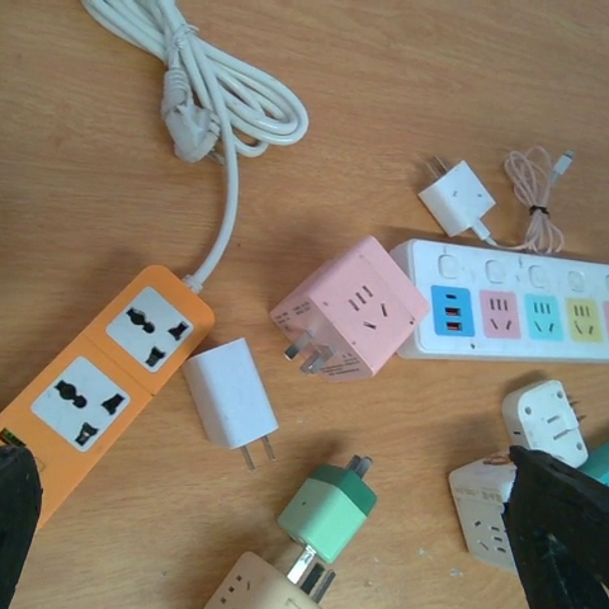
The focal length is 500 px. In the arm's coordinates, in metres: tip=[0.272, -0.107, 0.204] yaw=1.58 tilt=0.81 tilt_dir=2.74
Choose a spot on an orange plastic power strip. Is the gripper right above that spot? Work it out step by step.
Orange plastic power strip: at (85, 399)
Spot straight below the gripper: (132, 450)
Offset right in the image ≈ -0.028 m
Offset up in the image ≈ 0.025 m
Image right, in the arm's axes = (cos(yaw), sin(yaw)) = (cos(1.58), sin(1.58)) = (-0.009, 1.000)
Image up, in the arm's axes = (-sin(yaw), cos(yaw)) = (-1.000, -0.009)
Move = offset right × image right + offset up × image up = -0.028 × (-0.009, 1.000) + 0.025 × (-1.000, -0.009) = (-0.025, -0.028) m
New position = tip + move = (0.272, -0.107) + (-0.025, -0.028) = (0.247, -0.135) m
Length of the move = √((-0.025)² + (-0.028)²) = 0.038 m
Lined up (within 0.02 m)? 0.038 ≥ 0.02, so no
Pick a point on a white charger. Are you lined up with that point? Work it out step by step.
White charger: at (223, 379)
Spot straight below the gripper: (132, 450)
Offset right in the image ≈ 0.035 m
Offset up in the image ≈ 0.036 m
Image right, in the arm's axes = (cos(yaw), sin(yaw)) = (cos(1.58), sin(1.58)) = (-0.009, 1.000)
Image up, in the arm's axes = (-sin(yaw), cos(yaw)) = (-1.000, -0.009)
Move = offset right × image right + offset up × image up = 0.035 × (-0.009, 1.000) + 0.036 × (-1.000, -0.009) = (-0.036, 0.035) m
New position = tip + move = (0.272, -0.107) + (-0.036, 0.035) = (0.236, -0.072) m
Length of the move = √((-0.036)² + 0.035²) = 0.050 m
Lined up (within 0.02 m)? 0.050 ≥ 0.02, so no
